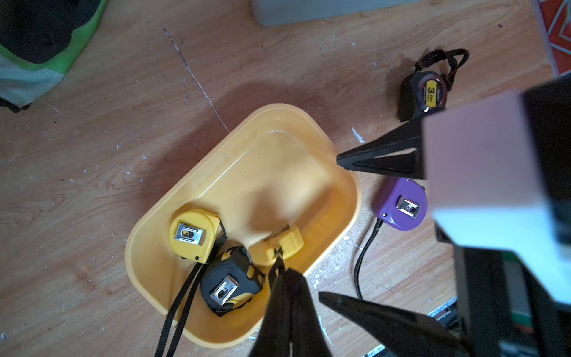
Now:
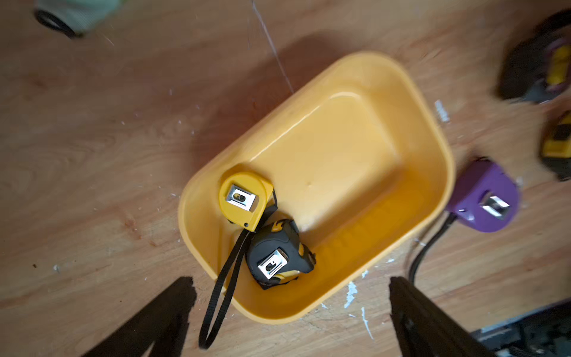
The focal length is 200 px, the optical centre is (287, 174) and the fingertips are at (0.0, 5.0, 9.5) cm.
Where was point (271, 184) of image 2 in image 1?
[218, 217]
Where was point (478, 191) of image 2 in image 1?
[393, 197]
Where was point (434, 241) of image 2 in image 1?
[368, 244]
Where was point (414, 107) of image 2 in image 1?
[322, 140]
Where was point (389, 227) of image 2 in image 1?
[321, 239]
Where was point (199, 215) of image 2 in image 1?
[148, 257]
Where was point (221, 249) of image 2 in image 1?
[174, 285]
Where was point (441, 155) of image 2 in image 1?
[349, 174]
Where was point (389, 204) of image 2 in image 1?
[323, 219]
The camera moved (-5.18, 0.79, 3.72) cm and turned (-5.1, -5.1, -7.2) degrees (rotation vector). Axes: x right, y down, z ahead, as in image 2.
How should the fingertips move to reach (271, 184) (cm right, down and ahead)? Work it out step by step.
Match in image 1: (218, 217)
Lens distortion: small
Corrected for the turn = (218, 217) rotated by (5.1, 5.1, 7.2) degrees = (235, 190)
Disparity in x = 235 - 271 = -36 px
Pixels from centre = 235 - 287 = -52 px
Depth = (focal length · move right - pixels from centre · move ahead) / disparity = (200 · (-5.18) - (-52) · 3.72) / (-36) = (-1036 - (-193.44)) / (-36) = -842.56 / (-36) = 23.4 cm
Right of the camera = (x - centre x) · depth / focal length = (271 - 287) · 23.4 / 200 = -1.9 cm
Down from the camera = (y - centre y) · depth / focal length = (184 - 174) · 23.4 / 200 = 1.2 cm
From the fingertips = (right, down, depth) - fingertips = (-1.9, 1.2, 23.4) - (0.0, 5.0, 9.5) = (-1.9, -3.8, 13.9) cm
Between the fingers? no
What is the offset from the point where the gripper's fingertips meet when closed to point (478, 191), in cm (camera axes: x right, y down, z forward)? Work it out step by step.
Match in image 1: (393, 197)
Lens distortion: small
Corrected for the turn = (393, 197) rotated by (5.1, 5.1, 7.2) degrees = (413, 195)
Disparity in x = 413 - 478 = -65 px
Pixels from centre = 413 - 287 = 126 px
Depth = (focal length · move right - pixels from centre · move ahead) / disparity = (200 · (-5.18) - 126 · 3.72) / (-65) = (-1036 - 468.72) / (-65) = -1504.72 / (-65) = 23.1 cm
Right of the camera = (x - centre x) · depth / focal length = (478 - 287) · 23.1 / 200 = 22.1 cm
Down from the camera = (y - centre y) · depth / focal length = (191 - 174) · 23.1 / 200 = 2.0 cm
From the fingertips = (right, down, depth) - fingertips = (22.1, 2.0, 23.1) - (0.0, 5.0, 9.5) = (22.1, -3.0, 13.6) cm
Between the fingers? no
